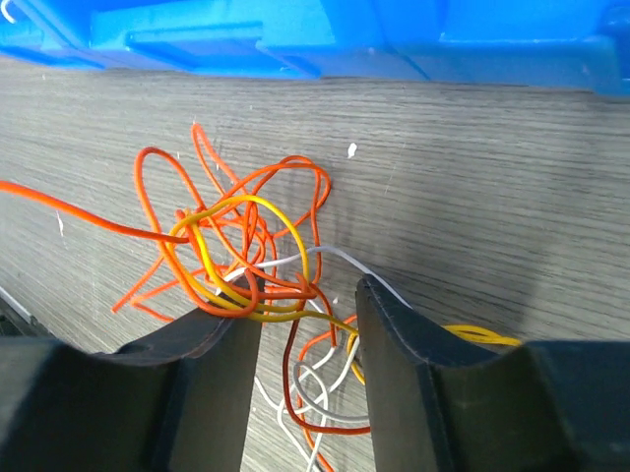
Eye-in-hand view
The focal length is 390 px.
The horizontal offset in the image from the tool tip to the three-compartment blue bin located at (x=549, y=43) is 4.4 centimetres to the right.
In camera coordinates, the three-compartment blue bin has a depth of 6.8 centimetres.
